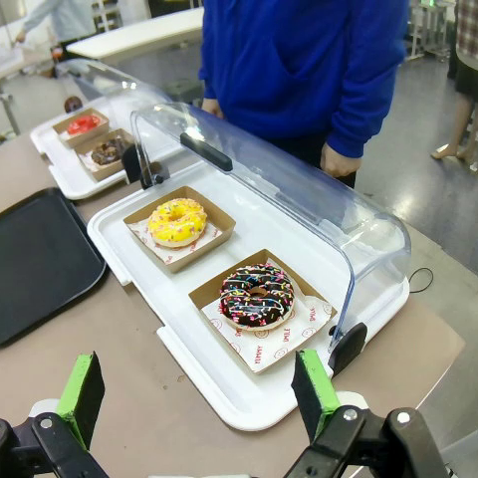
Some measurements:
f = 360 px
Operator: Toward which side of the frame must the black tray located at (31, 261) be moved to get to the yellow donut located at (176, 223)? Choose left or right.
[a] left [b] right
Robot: [b] right
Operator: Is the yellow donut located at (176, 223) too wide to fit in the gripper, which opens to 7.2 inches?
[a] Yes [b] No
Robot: [b] No
